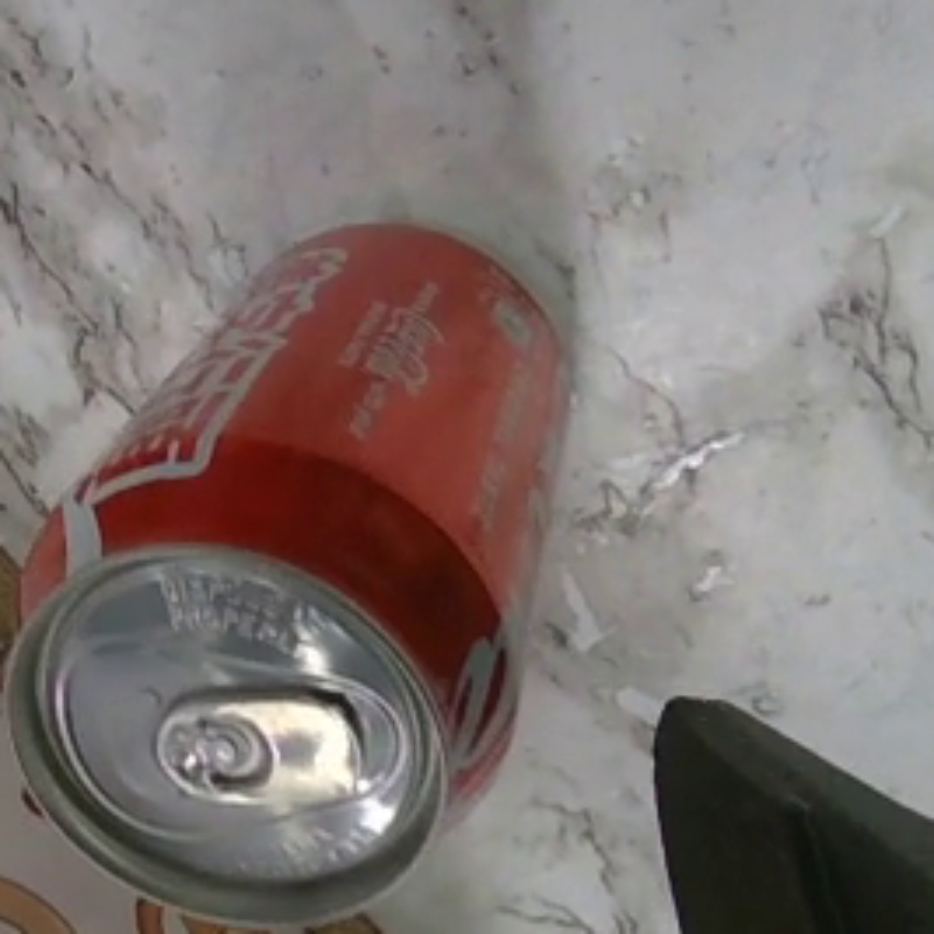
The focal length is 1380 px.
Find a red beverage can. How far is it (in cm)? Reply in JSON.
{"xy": [281, 596], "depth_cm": 14.8}
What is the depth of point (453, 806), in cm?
16.2
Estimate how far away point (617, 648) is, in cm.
27.4
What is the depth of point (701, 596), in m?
0.265
